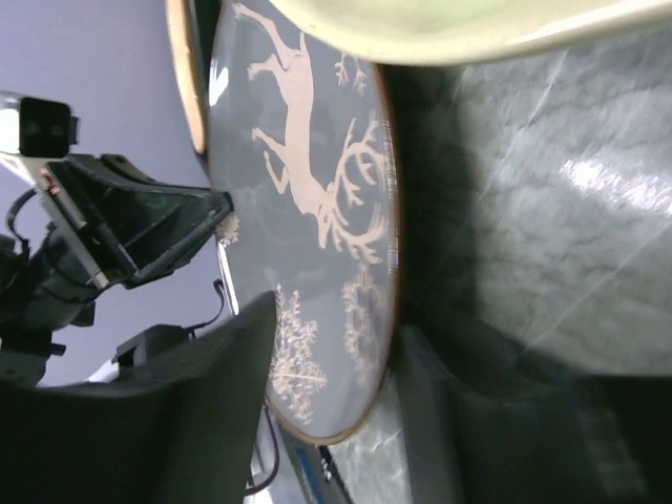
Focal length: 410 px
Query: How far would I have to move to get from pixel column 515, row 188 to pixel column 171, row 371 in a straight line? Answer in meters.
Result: Best guess: 0.083 m.
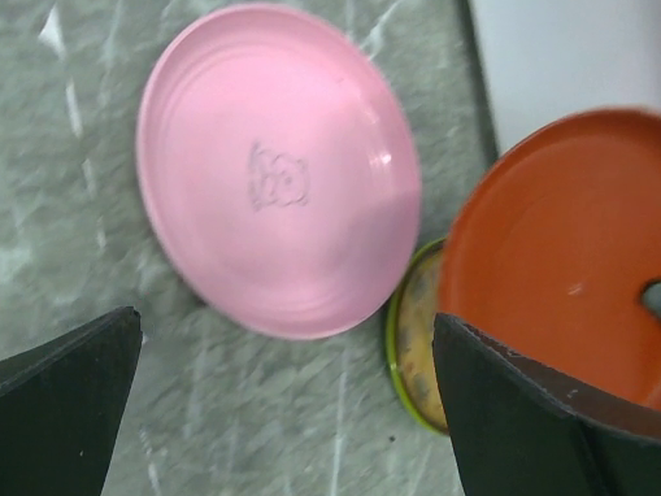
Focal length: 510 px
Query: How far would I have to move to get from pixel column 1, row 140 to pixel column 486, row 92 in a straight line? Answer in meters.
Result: Best guess: 0.397 m.
